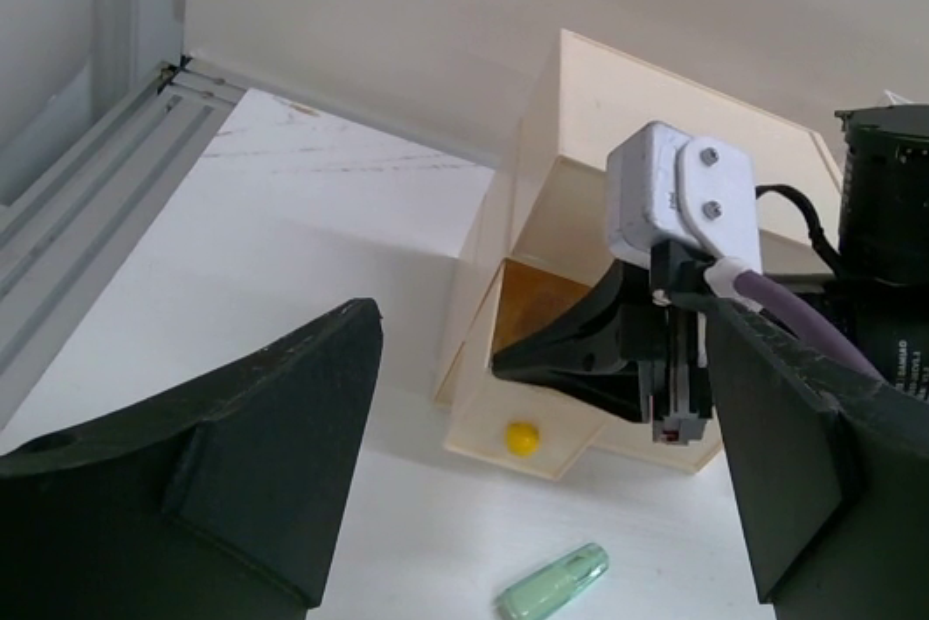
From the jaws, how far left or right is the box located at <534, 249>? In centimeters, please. 1.2 centimeters to the left
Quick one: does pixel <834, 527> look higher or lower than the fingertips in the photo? lower
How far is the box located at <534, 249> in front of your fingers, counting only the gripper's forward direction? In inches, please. 6.7 inches
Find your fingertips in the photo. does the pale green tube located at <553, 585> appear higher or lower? lower
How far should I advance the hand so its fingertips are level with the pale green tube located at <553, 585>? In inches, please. 0.7 inches
